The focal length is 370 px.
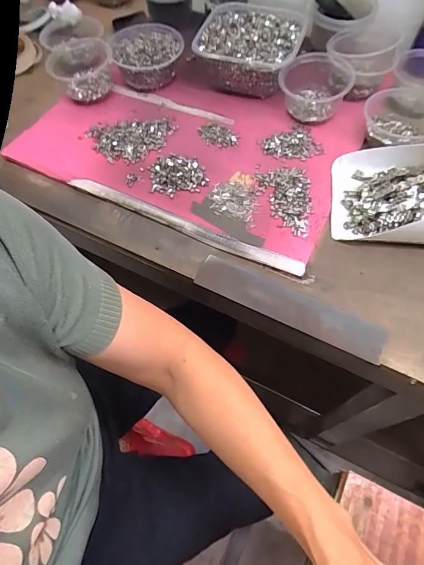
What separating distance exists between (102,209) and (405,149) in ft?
1.48

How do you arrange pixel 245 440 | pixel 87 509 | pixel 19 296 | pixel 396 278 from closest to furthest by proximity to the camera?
pixel 19 296, pixel 245 440, pixel 87 509, pixel 396 278

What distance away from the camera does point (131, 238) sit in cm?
53.4

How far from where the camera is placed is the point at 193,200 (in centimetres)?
55.1

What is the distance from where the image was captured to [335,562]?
28.1 centimetres

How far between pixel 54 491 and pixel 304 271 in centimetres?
36.4

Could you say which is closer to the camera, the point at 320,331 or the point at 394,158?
the point at 320,331

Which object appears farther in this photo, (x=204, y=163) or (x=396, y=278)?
(x=204, y=163)

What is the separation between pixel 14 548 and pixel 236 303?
0.32 m

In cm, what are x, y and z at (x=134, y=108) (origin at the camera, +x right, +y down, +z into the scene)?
(-13.6, -30.6, 64.8)

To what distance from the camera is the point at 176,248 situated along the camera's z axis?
1.703 ft

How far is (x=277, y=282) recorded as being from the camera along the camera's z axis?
1.613 feet

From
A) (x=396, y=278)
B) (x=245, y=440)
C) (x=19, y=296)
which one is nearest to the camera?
(x=19, y=296)

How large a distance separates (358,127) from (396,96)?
68 millimetres

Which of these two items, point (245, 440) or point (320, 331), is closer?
point (245, 440)

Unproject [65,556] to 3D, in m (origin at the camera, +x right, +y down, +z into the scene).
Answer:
(-0.164, 0.309, 0.416)

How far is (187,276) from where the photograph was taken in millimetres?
504

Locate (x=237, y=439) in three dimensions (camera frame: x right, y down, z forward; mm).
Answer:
(23, 141, 333)

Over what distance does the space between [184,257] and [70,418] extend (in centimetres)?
26.3

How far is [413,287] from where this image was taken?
486 millimetres

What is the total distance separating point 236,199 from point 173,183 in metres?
0.10

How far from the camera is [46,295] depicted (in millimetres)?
265

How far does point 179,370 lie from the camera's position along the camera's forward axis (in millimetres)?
363
